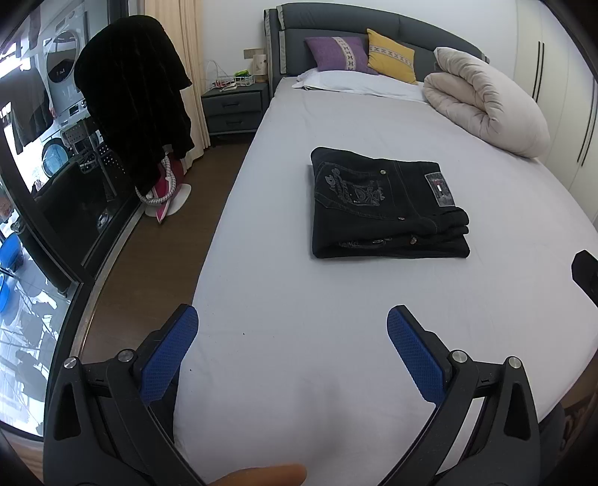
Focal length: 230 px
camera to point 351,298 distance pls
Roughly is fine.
Approx. 29cm

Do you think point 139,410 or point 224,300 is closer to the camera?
Point 139,410

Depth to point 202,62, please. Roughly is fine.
Approx. 144cm

